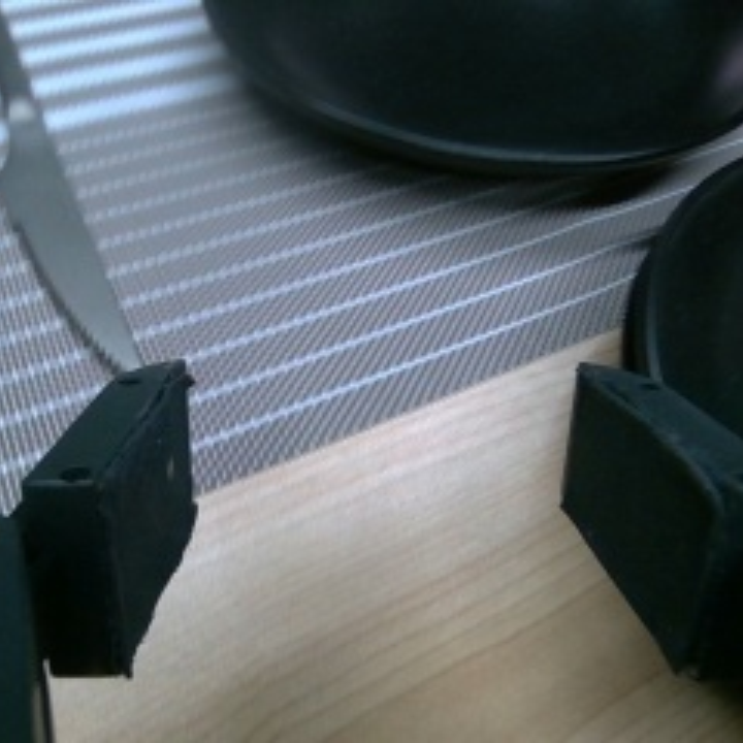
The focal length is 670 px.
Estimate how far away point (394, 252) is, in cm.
20.2
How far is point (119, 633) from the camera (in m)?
0.074
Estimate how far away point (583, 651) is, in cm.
13.6
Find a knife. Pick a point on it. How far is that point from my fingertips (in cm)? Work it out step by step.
Where the fingertips would meet: pixel (374, 418), depth ≈ 11.4 cm
Knife: pixel (54, 218), depth ≈ 20.1 cm
Ahead = object depth - fingertip depth = 20.1 - 11.4 = 8.7 cm
Right of the fingertips ≈ -8.9 cm
Down from the fingertips ≈ -5.4 cm
Total distance = sqrt(ahead^2 + right^2 + down^2) = sqrt(8.7^2 + (-8.9)^2 + (-5.4)^2) = 13.6 cm
